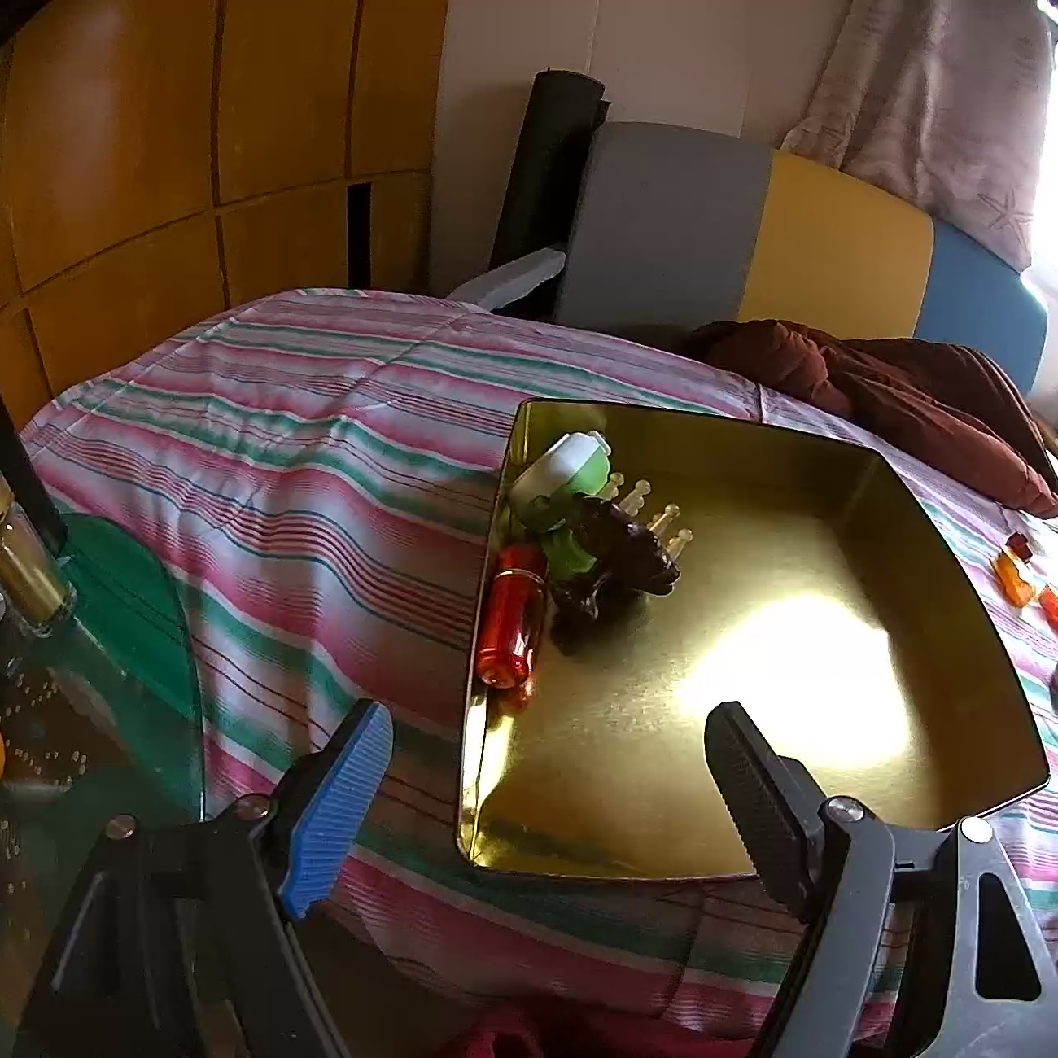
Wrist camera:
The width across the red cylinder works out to 2.7 cm.
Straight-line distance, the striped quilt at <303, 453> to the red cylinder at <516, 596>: 21.1 cm.
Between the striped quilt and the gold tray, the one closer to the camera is the gold tray.
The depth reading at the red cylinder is 22.1 cm.
